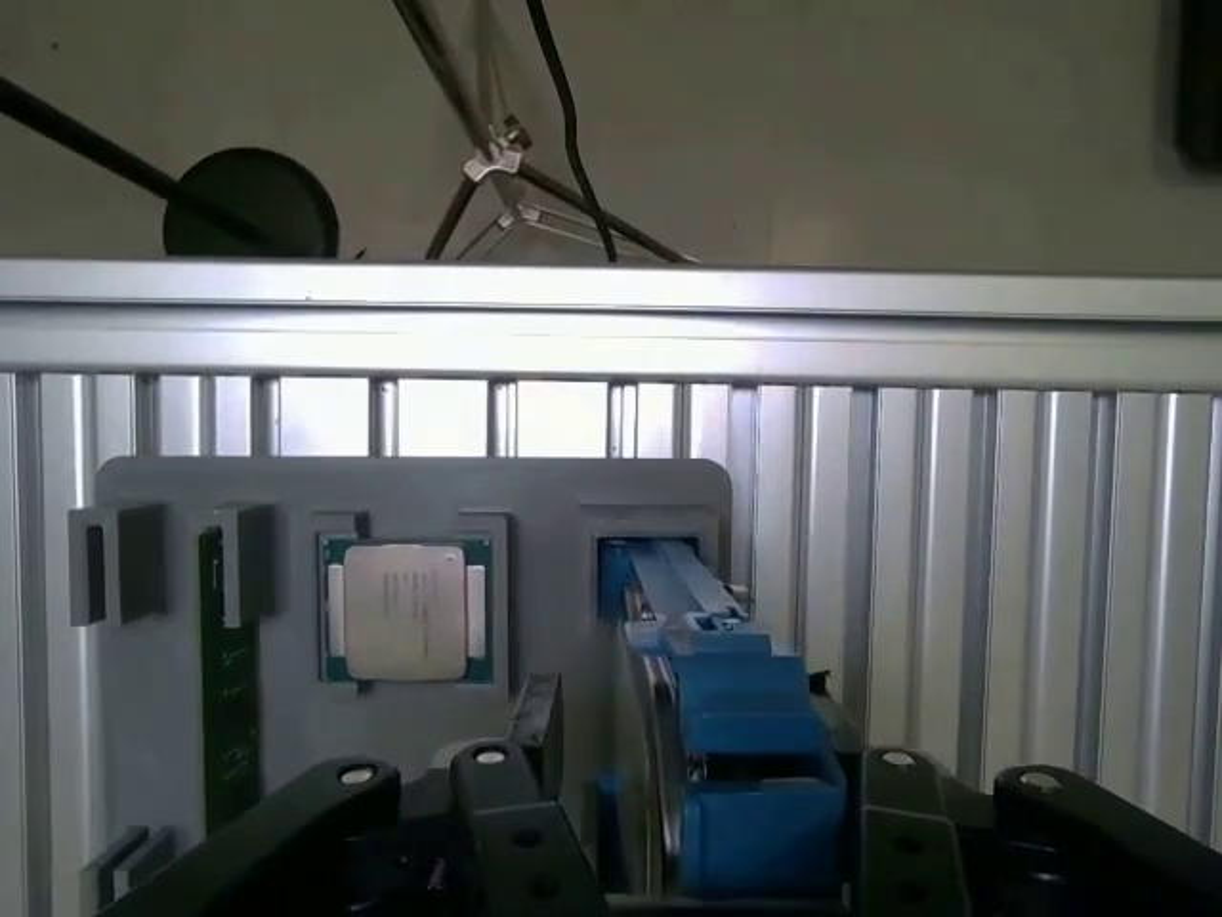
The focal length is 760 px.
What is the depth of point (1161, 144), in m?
1.075
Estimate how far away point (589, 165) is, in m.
1.070
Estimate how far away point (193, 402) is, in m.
0.252
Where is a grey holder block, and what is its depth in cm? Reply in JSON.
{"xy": [117, 543], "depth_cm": 22.3}
